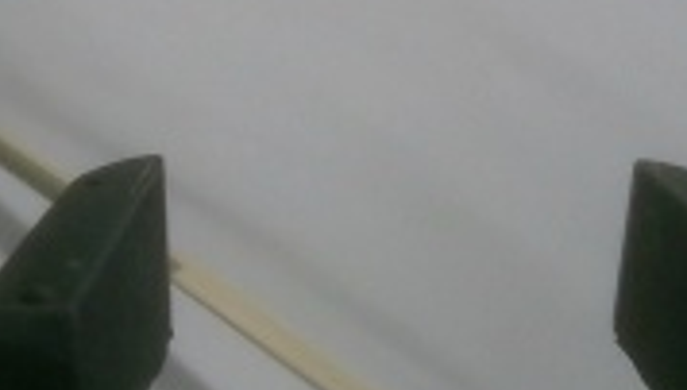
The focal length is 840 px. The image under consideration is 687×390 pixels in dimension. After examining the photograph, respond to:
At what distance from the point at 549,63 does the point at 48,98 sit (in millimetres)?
165

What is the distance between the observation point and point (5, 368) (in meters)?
0.068

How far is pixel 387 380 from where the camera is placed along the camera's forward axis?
230mm

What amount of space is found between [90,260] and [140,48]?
217 millimetres

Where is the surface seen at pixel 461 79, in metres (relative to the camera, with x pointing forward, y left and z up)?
(0.271, -0.038, 0.038)

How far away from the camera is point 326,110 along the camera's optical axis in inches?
10.55

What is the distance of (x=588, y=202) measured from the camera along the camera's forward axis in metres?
0.251

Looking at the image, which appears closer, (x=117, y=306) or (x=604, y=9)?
(x=117, y=306)

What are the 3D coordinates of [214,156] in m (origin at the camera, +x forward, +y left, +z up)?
(0.261, 0.041, 0.012)

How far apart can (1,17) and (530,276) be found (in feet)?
0.649

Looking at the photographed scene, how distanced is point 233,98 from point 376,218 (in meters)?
0.062

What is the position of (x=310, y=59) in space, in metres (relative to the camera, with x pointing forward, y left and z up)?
(0.276, 0.011, 0.045)

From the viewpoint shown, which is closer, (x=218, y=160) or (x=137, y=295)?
(x=137, y=295)

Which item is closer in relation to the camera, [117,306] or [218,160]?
[117,306]

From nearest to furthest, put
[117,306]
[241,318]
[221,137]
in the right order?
[117,306] < [241,318] < [221,137]

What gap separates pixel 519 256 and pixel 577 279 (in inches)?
0.68

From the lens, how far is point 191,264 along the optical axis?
9.62 inches

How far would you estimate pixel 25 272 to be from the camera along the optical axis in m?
0.074

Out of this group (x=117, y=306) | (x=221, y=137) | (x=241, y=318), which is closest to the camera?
(x=117, y=306)

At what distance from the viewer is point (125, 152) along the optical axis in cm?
26.2

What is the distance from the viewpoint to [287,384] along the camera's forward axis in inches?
9.08

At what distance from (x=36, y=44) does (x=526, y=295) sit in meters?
0.180

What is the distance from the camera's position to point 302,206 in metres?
0.253
